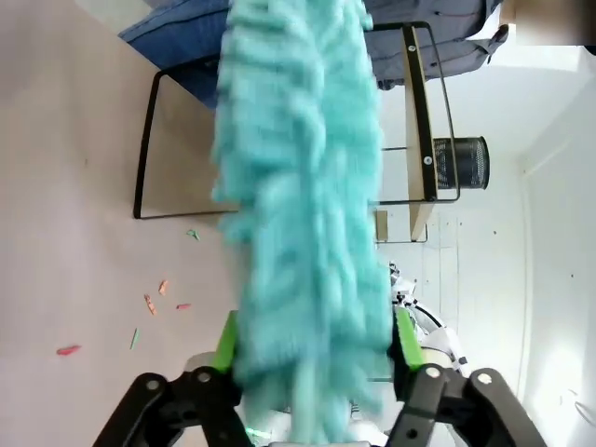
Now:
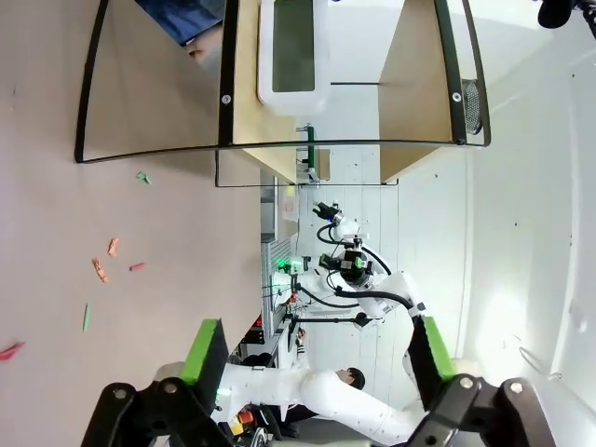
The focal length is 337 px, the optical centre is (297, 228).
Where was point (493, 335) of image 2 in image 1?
[550, 392]
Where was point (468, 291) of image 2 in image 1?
[528, 348]
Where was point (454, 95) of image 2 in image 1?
[426, 158]
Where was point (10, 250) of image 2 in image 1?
[78, 277]
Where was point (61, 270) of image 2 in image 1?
[118, 299]
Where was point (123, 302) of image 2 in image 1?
[168, 333]
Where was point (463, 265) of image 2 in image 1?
[522, 322]
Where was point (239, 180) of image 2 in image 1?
hidden
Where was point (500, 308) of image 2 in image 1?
[558, 364]
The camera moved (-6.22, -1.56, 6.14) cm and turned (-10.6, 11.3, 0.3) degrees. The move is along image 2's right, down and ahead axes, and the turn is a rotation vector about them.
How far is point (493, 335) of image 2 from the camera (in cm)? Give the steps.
Same point in image 1: (550, 392)
Lens distortion: too large to triangulate
Depth ≈ 270.5 cm
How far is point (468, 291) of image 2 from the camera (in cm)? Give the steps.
Same point in image 1: (528, 348)
Lens distortion: too large to triangulate
Depth ≈ 327.6 cm
